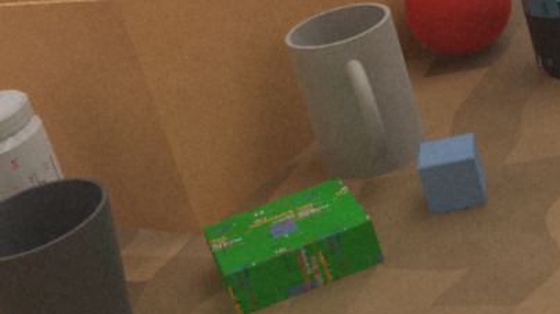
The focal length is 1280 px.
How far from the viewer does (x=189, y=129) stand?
32.59 inches

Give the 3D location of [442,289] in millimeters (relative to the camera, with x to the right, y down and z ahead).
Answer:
(87, 71, 700)

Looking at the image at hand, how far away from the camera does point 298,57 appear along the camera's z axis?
826 mm

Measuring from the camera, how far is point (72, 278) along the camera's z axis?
690 millimetres

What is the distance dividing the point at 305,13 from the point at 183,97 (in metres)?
0.137

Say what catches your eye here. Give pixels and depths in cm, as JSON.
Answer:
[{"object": "cup", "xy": [57, 280], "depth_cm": 68.6}, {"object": "box", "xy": [293, 245], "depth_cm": 73.1}]

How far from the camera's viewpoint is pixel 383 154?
0.809 meters

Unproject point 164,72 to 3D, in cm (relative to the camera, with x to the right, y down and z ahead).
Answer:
(-7.3, -5.4, 80.8)

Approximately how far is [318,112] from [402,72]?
61 mm

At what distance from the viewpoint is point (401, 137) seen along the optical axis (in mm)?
841

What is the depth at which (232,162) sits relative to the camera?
0.861 m

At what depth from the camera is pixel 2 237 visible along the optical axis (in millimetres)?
749

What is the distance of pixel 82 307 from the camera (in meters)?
0.700
